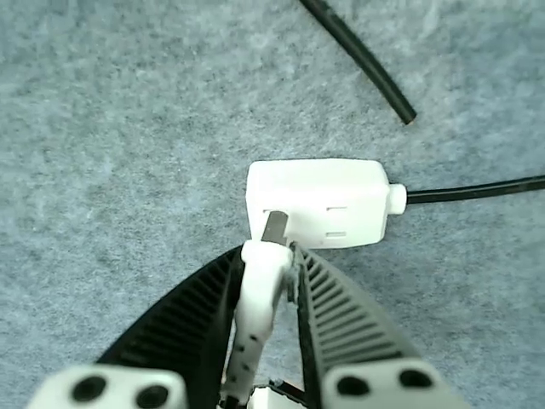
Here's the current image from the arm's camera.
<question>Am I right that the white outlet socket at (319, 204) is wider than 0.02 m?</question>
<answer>yes</answer>
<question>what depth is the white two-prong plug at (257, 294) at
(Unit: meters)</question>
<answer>Depth: 0.11 m.</answer>
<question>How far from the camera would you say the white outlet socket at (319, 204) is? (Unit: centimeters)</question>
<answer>About 13 cm.</answer>
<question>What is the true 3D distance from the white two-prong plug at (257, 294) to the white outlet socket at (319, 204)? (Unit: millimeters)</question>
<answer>Estimated: 38 mm.</answer>
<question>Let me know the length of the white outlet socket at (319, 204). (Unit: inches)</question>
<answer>It's about 2 in long.</answer>
